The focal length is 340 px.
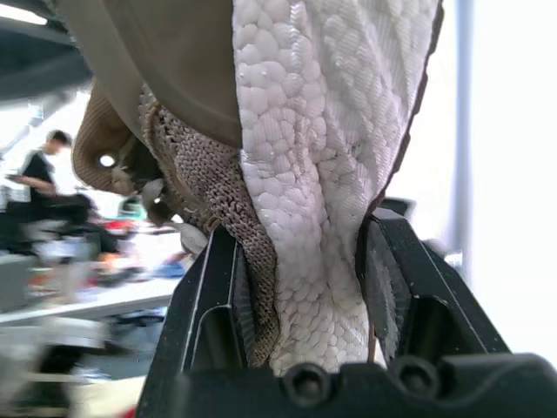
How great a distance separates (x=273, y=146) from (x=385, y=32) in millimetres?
34

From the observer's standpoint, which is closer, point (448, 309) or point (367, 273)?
point (448, 309)

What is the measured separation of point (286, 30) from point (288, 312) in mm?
65

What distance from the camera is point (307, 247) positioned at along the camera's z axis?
8.0cm

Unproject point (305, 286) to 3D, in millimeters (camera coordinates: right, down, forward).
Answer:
(6, 20, 85)

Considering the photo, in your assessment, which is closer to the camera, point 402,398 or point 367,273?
point 402,398

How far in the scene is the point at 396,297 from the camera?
69mm

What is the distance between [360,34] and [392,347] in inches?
2.55

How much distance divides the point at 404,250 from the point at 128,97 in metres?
0.072

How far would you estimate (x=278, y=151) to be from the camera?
0.069m

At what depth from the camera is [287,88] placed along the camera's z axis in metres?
0.066

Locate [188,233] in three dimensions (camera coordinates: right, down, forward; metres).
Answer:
(-0.029, 0.008, 0.107)

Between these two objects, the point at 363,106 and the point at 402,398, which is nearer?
the point at 402,398

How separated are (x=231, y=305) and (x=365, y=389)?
0.027 m

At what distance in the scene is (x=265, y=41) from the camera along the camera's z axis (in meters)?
0.063

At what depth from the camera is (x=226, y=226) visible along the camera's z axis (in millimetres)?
78

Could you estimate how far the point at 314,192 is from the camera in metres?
0.078

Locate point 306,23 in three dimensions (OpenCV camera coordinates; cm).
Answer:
(0.5, -3.5, 6.3)

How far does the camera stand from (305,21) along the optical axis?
63 mm

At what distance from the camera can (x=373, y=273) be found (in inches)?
3.28

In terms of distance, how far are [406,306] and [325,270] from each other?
27 millimetres
